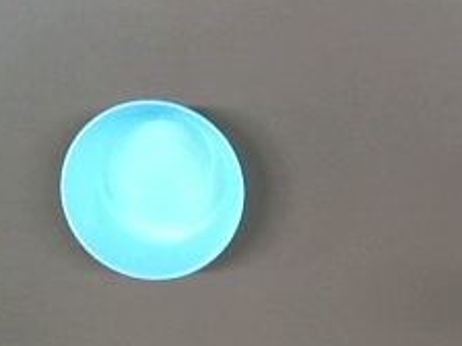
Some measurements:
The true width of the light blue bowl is 4.8 inches.
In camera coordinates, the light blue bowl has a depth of 22.1 inches.
